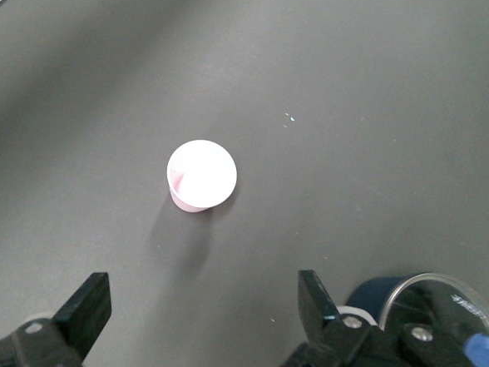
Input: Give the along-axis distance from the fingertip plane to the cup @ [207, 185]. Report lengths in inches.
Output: roughly 10.3 in
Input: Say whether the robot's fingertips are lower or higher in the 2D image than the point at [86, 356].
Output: higher
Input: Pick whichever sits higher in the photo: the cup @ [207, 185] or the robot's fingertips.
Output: the cup @ [207, 185]
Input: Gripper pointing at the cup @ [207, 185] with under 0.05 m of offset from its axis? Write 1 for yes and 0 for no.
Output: 1
